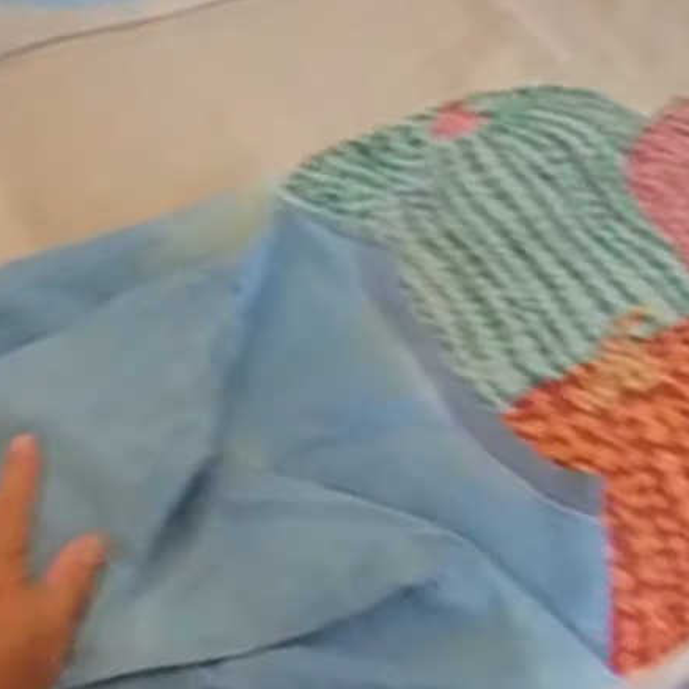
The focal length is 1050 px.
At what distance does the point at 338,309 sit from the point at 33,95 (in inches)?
11.72

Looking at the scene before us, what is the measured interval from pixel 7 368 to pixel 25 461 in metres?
0.056

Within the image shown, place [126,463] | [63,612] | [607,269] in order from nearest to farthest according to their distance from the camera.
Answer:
[63,612], [126,463], [607,269]

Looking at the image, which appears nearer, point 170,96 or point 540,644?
point 540,644

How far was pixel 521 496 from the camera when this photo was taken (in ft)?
1.809

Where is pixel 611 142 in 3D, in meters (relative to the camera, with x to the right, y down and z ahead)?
(0.179, -0.137, 0.734)

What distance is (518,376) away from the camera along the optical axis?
1.993ft

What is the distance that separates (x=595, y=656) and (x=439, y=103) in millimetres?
394

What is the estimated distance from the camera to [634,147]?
2.407 ft

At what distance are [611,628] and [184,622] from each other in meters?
0.216

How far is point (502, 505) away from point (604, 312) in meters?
0.159

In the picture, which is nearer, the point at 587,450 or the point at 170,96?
the point at 587,450

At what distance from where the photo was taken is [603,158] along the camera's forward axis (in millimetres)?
723

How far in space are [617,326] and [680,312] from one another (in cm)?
3.9

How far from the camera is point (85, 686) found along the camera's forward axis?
0.459 m

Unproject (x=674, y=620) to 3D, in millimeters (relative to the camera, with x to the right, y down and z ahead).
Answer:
(172, 146, 582)

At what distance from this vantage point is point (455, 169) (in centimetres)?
70.8

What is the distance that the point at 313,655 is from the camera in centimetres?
49.6

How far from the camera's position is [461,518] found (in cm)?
53.7

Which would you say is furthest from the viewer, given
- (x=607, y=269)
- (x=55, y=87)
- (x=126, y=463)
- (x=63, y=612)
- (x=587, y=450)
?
(x=55, y=87)

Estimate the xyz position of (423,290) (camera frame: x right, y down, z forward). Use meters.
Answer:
(0.047, -0.033, 0.644)

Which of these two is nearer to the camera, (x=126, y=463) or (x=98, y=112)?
(x=126, y=463)

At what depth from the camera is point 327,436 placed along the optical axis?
55.7cm
